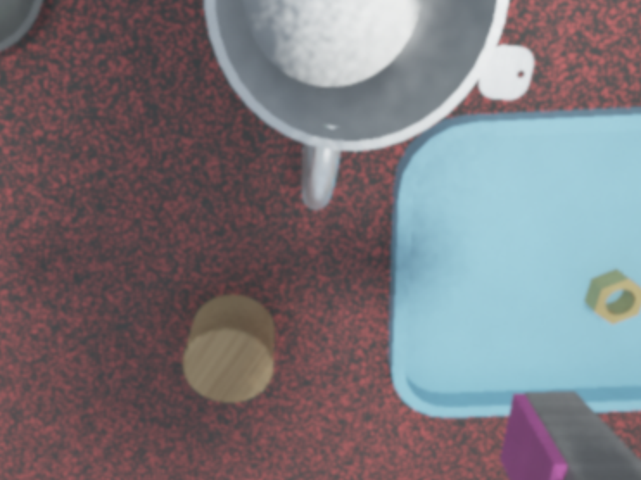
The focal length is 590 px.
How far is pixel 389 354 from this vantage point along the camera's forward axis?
14.03 inches

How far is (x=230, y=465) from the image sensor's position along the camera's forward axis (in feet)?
1.29

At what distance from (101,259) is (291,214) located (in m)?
0.11

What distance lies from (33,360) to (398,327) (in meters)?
0.22

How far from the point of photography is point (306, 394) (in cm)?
37.3

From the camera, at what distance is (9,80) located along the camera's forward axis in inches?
11.34

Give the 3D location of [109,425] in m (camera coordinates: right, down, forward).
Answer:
(-0.139, 0.122, 0.376)

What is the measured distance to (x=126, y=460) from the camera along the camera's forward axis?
1.275ft

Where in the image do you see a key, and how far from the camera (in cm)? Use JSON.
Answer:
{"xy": [505, 73], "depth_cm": 29.6}

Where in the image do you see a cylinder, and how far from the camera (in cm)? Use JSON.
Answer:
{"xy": [230, 349], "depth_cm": 31.1}

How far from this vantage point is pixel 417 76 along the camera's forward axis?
235 millimetres

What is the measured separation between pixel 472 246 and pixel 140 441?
0.815 ft

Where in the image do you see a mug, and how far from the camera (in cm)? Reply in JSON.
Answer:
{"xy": [353, 33], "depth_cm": 28.4}

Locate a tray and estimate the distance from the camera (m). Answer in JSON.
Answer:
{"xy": [545, 249], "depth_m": 0.335}

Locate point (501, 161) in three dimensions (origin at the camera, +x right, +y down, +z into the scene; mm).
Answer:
(95, -41, 314)

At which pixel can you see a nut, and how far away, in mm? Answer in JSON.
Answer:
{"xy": [622, 303], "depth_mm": 345}

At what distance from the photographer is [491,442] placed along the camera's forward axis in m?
0.40

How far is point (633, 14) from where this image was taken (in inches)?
11.46
